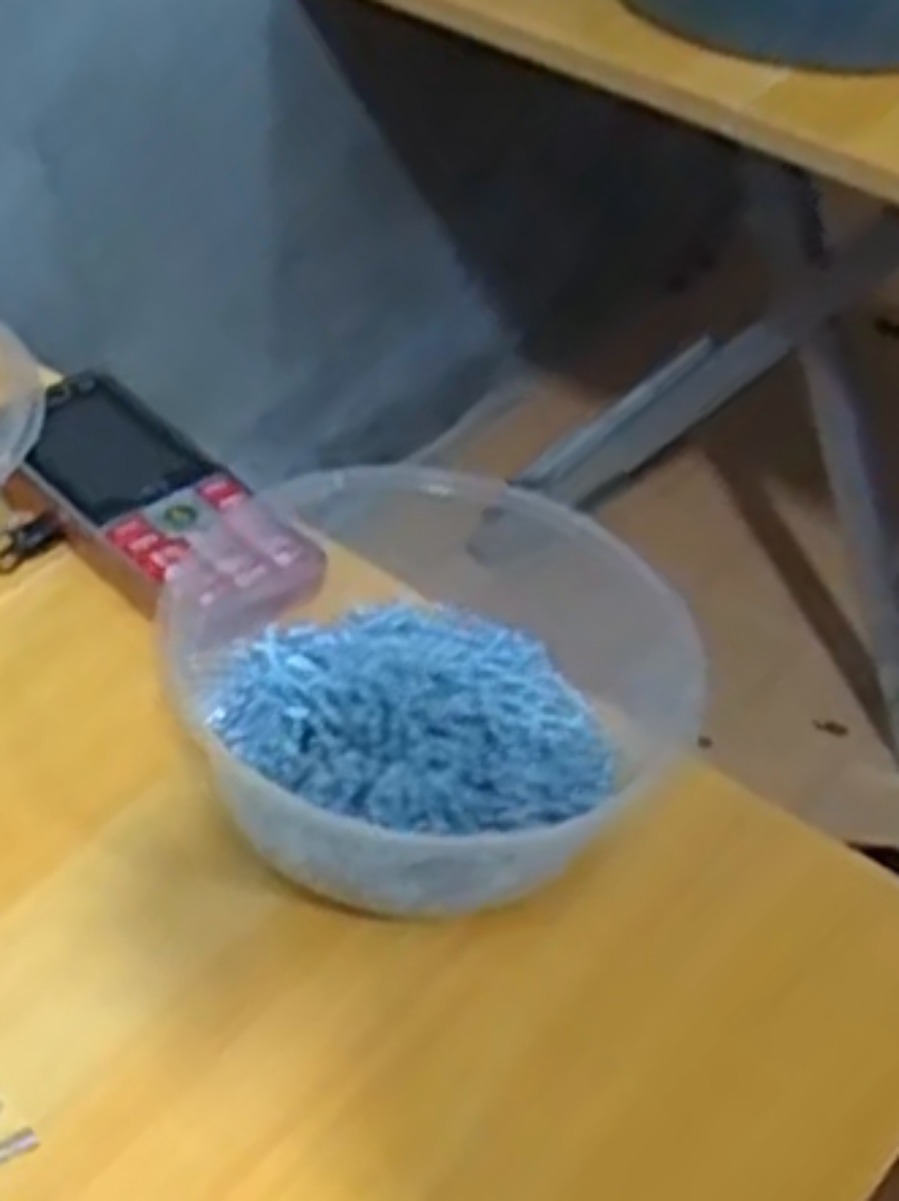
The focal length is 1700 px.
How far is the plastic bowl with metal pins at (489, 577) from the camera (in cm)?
48.3
